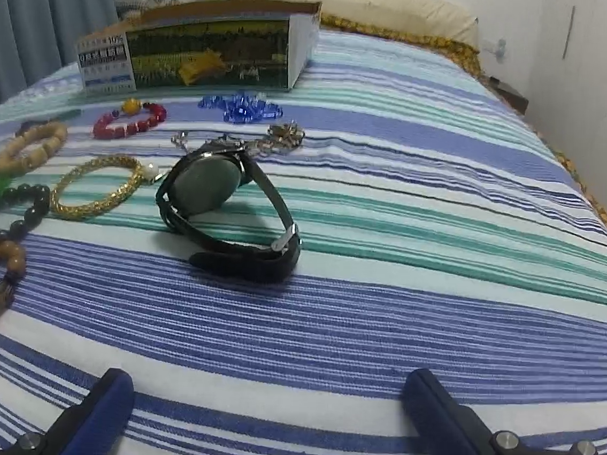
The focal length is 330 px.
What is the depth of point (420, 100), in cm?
30.3
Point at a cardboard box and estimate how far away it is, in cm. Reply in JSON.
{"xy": [236, 42], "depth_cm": 27.1}
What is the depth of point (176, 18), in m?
0.398
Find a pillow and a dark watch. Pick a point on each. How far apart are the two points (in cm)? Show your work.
Pillow: pixel (363, 4), depth ≈ 157.8 cm
Dark watch: pixel (203, 179), depth ≈ 15.4 cm
Offset in the image plane ≈ 188.3 cm
Depth offset = 157.8 - 15.4 = 142.4 cm
Distance = √(offset in the image plane² + depth offset²) = √(188.3² + 142.4²) = 236.1 cm
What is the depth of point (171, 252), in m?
0.153
